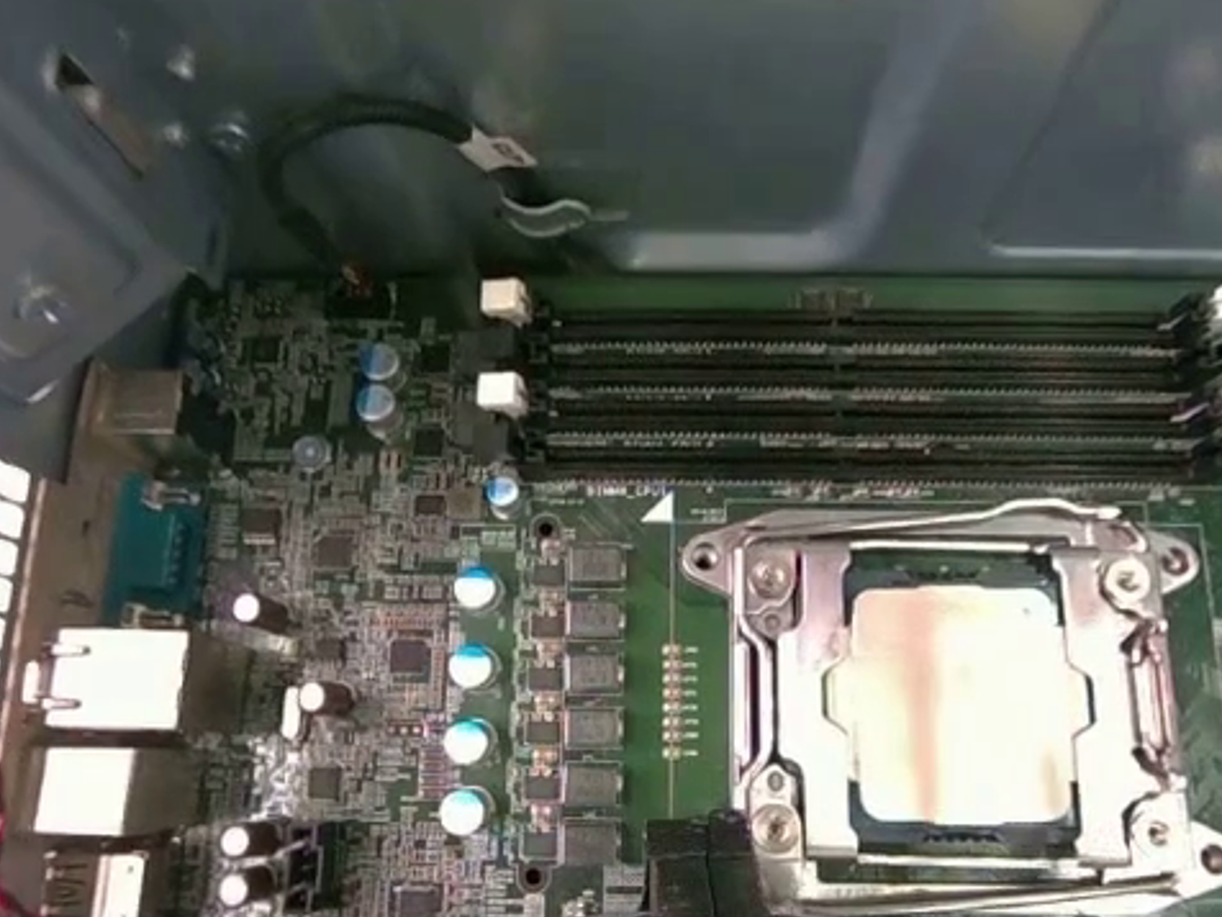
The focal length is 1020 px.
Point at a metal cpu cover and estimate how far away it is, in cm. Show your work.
Location: (997, 712)
Opposite edges: (733, 722), (1171, 701)
Apparent size = sqrt((1171 - 733)**2 + (722 - 701)**2) = 439 px
Physical size ~ 8.3 cm
Distance = focal length * physical size / apparent size = 1020 * 8.3 / 439 = 19.3 cm
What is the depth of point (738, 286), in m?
0.22
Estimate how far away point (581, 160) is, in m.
0.19
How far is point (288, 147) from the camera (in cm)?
16.8
